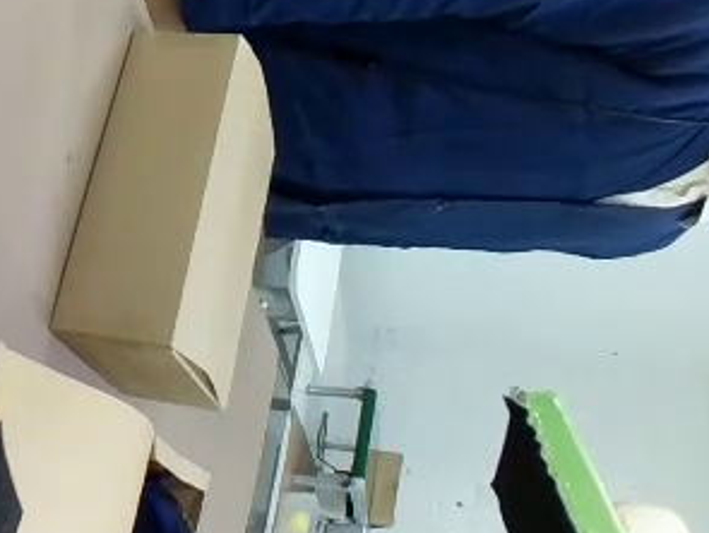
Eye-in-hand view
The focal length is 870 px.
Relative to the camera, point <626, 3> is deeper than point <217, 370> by 0.197 metres.
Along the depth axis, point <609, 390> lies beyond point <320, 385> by 1.265 metres.
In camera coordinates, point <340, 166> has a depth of 0.954 metres.
